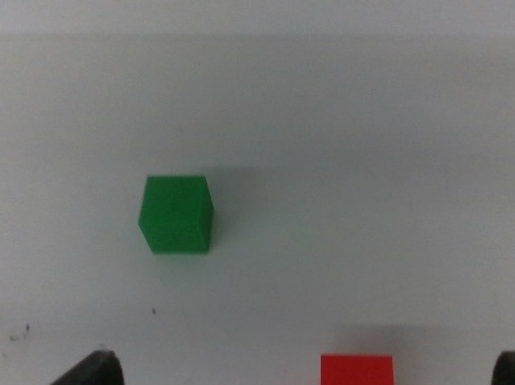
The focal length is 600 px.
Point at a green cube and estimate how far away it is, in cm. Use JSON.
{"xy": [177, 210], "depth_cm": 46.6}
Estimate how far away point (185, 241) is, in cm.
48.8
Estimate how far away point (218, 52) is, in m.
0.62
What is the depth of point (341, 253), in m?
0.50
